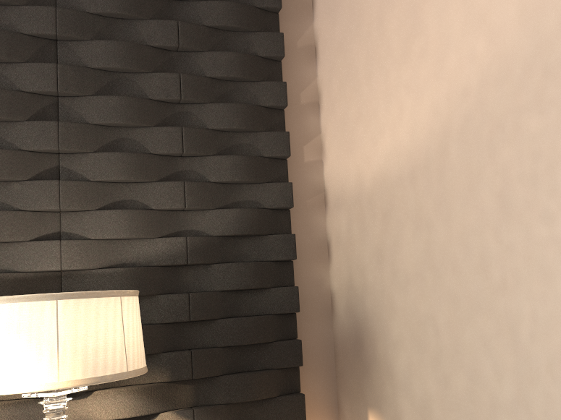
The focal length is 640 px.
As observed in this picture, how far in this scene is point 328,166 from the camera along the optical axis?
2.54 metres

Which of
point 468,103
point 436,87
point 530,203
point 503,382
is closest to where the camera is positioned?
point 530,203

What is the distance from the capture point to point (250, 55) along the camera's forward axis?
2.50 meters

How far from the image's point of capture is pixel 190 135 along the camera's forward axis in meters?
2.39

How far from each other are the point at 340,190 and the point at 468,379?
40.4 inches

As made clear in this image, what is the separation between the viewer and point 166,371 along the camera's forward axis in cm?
225

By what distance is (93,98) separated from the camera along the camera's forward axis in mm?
2326

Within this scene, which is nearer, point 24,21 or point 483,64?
point 483,64

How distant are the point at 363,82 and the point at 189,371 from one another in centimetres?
116

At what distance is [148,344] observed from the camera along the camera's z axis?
2.24 meters

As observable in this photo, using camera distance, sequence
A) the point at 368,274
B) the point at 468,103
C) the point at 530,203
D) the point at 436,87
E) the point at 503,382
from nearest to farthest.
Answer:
1. the point at 530,203
2. the point at 503,382
3. the point at 468,103
4. the point at 436,87
5. the point at 368,274

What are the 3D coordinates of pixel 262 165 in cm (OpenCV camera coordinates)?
(-6, -17, 246)

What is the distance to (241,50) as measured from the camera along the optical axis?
253cm

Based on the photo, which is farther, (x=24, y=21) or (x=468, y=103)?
(x=24, y=21)

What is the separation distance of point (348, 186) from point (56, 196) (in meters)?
0.98

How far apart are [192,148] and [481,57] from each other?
3.96ft

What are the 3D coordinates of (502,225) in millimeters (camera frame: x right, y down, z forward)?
(507, 36, 1409)

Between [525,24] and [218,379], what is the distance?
1.59m

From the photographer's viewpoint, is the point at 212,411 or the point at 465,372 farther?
the point at 212,411

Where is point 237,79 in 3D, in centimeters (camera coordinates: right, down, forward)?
(-16, -50, 249)

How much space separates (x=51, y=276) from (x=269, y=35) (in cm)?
119

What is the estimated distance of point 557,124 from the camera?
1222 millimetres

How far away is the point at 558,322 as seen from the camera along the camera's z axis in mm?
1223
